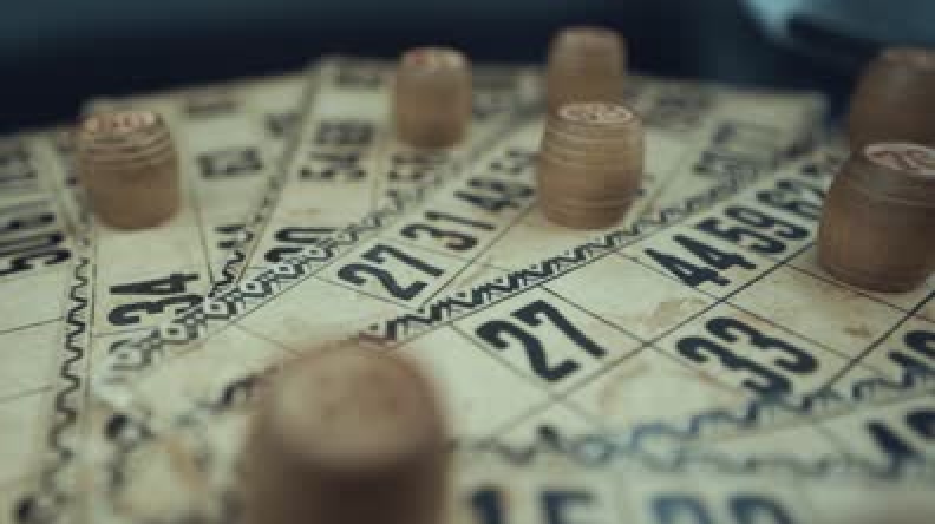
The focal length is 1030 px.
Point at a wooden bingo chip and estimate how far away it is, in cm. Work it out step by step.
Location: (589, 164)
Edge pixels: (572, 225), (605, 102)
Size in the image = √((605 − 572)² + (225 − 102)²) = 127 px
Real size ≈ 2.5 cm
Depth = focal length × real size / size in the image = 1030 × 2.5 / 127 = 20.3 cm
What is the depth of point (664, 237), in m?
0.205
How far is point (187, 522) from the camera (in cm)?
14.3
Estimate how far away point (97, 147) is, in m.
0.205
